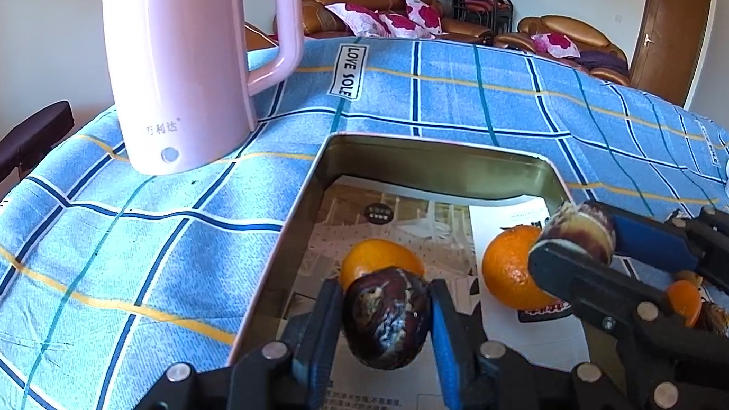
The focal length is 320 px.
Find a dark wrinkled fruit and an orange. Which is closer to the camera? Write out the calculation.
Dark wrinkled fruit: at (385, 304), depth ≈ 10.3 cm
Orange: at (371, 255), depth ≈ 14.4 cm
Comparison: 10.3 < 14.4
Closer: dark wrinkled fruit
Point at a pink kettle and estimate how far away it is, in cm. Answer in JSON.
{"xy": [182, 83], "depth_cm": 20.8}
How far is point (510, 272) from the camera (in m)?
0.144
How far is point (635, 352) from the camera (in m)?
0.060
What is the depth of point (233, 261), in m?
0.171
